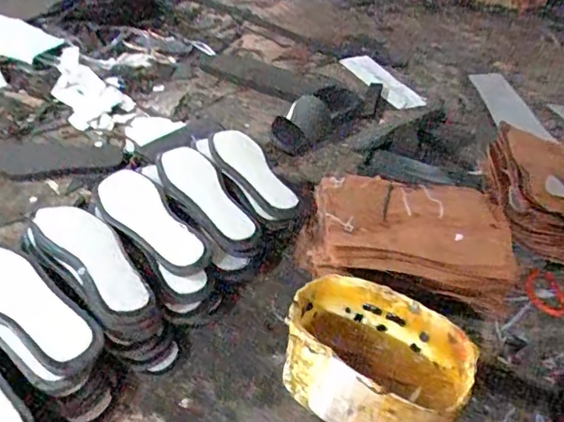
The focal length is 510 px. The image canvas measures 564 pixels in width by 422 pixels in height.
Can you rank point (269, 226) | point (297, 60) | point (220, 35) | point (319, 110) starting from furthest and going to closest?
point (220, 35)
point (297, 60)
point (319, 110)
point (269, 226)

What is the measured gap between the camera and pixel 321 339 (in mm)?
642

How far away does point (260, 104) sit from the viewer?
45.06 inches

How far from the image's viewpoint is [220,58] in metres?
1.39

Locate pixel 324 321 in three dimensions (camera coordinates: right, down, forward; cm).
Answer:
(5.3, 13.9, 63.7)

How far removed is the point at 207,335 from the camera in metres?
0.64

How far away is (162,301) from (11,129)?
639 mm

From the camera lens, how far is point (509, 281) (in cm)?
68.3

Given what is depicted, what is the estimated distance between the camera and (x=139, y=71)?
125.7 cm

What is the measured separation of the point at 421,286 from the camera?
69.2 cm

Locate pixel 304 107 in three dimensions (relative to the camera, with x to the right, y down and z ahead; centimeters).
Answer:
(4.5, -21.3, 104.0)

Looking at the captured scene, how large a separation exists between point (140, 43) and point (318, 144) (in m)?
0.64

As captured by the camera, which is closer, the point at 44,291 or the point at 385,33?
the point at 44,291

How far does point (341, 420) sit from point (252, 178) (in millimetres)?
367

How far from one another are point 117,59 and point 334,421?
1.07 m

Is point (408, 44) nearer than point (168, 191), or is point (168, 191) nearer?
point (168, 191)

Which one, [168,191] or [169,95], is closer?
[168,191]

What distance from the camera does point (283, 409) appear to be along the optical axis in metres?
0.60

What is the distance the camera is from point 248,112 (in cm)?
113.9

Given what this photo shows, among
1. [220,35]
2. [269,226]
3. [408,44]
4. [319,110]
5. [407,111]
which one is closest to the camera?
[269,226]

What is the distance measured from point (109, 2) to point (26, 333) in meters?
1.20

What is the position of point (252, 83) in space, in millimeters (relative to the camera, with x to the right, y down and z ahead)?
(-73, -321, 1270)

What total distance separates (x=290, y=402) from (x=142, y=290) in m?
0.22
